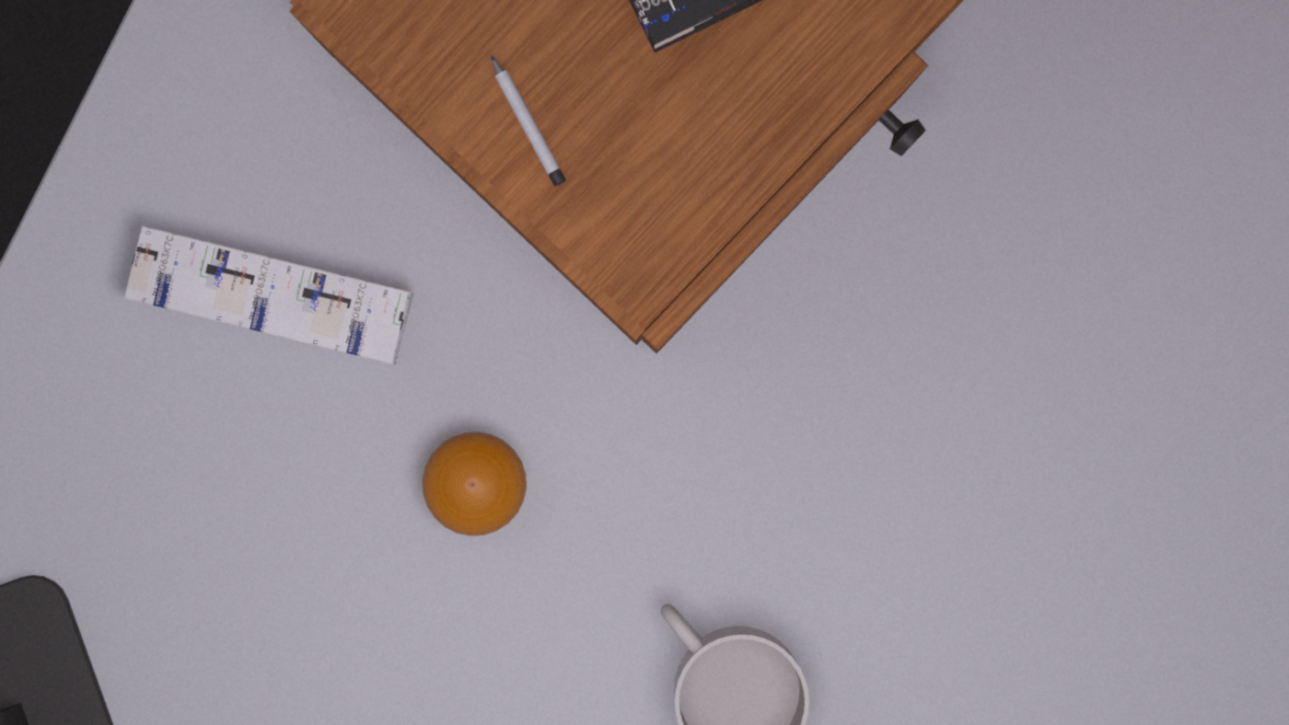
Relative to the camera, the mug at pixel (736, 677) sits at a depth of 2.62 m.
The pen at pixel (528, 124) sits 2.34 m from the camera.
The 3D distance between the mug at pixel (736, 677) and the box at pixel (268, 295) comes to 0.42 m.
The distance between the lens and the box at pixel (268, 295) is 2.58 m.
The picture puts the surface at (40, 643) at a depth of 2.61 m.
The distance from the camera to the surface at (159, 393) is 2.62 m.
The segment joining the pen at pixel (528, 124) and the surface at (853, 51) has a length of 0.21 m.
